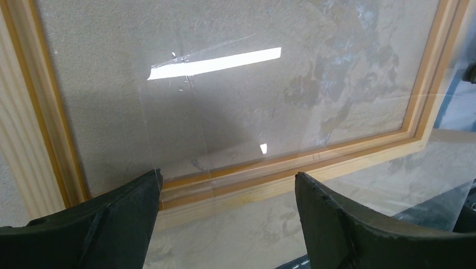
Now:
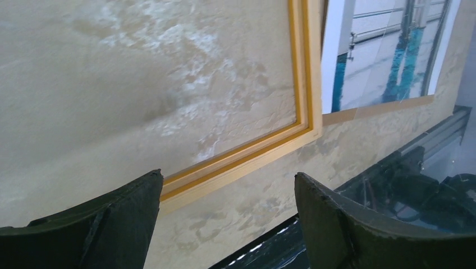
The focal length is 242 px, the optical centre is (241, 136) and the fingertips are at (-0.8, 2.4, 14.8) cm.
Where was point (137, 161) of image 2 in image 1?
[268, 130]
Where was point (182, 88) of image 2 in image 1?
[331, 60]
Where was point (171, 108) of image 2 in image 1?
[315, 78]
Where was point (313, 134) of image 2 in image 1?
[419, 144]
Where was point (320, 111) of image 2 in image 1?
[431, 122]
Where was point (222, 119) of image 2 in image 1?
[348, 106]
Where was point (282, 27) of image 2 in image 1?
[427, 23]
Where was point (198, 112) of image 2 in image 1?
[334, 91]
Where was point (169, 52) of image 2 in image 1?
[336, 17]
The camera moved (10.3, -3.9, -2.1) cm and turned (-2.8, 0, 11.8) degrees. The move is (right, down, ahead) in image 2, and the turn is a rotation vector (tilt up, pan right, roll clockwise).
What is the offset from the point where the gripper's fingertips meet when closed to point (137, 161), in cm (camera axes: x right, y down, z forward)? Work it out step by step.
In image 1: (268, 130)
Lens distortion: small
Corrected for the turn = (268, 130) rotated by (2.8, 0, -11.8) degrees = (265, 113)
Shift in x = 265 - 137 = 128 px
Pixels from centre = 265 - 241 = 24 px
Depth = (focal length * move right - pixels from centre * move ahead) / shift = (242 * 10.3 - 24 * (-2.1)) / 128 = (2492.6 - (-50.4)) / 128 = 2543 / 128 = 19.9 cm
Right of the camera = (x - centre x) * depth / focal length = (137 - 241) * 19.9 / 242 = -8.6 cm
Down from the camera = (y - centre y) * depth / focal length = (161 - 136) * 19.9 / 242 = 2.1 cm
Offset = (right, down, depth) - fingertips = (-8.6, 2.1, 19.9) - (-0.8, 2.4, 14.8) = (-7.8, -0.3, 5.1) cm
If I closed now, would that point be between the fingertips? no
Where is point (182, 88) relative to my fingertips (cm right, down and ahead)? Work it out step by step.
In image 1: (331, 60)
Lens distortion: small
Corrected for the turn = (331, 60) rotated by (2.8, 0, -11.8) degrees = (314, 30)
Shift in x = 314 - 182 = 132 px
Pixels from centre = 314 - 241 = 73 px
Depth = (focal length * move right - pixels from centre * move ahead) / shift = (242 * 10.3 - 73 * (-2.1)) / 132 = (2492.6 - (-153.3)) / 132 = 2645.9 / 132 = 20.0 cm
Right of the camera = (x - centre x) * depth / focal length = (182 - 241) * 20.0 / 242 = -4.9 cm
Down from the camera = (y - centre y) * depth / focal length = (88 - 136) * 20.0 / 242 = -4.0 cm
Offset = (right, down, depth) - fingertips = (-4.9, -4.0, 20.0) - (-0.8, 2.4, 14.8) = (-4.1, -6.4, 5.2) cm
If I closed now, would that point be between the fingertips? no
